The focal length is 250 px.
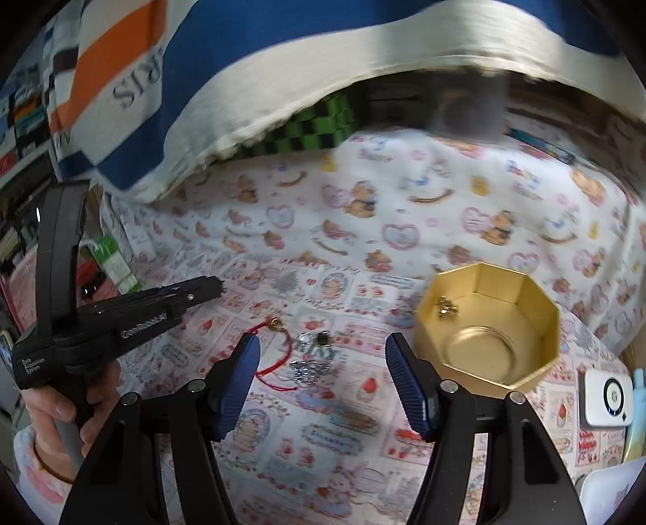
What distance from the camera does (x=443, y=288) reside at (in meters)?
0.205

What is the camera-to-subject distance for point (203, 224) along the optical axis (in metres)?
0.331

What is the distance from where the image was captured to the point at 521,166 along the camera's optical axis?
0.130 meters

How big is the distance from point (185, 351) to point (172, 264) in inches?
7.98

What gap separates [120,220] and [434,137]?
628 millimetres

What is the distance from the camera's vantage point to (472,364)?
15.8 cm

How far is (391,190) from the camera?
0.199 m

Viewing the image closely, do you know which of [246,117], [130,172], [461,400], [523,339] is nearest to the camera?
[461,400]

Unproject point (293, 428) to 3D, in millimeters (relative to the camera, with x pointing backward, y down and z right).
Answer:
(-152, 112, -22)

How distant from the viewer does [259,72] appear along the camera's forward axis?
0.335 ft

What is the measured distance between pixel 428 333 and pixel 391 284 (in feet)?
0.317

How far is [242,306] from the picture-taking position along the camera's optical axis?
25.3 cm

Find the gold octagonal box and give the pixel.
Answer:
[541, 323]

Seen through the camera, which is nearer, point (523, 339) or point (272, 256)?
point (523, 339)

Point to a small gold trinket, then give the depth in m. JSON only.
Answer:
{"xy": [444, 306], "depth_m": 0.204}

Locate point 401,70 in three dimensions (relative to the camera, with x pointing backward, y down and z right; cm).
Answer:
(-12.5, -14.2, 5.5)

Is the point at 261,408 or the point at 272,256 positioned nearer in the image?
the point at 261,408

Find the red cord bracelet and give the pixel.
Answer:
(271, 347)

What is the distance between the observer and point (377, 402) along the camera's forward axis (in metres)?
0.159

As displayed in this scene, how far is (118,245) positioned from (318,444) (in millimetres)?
630
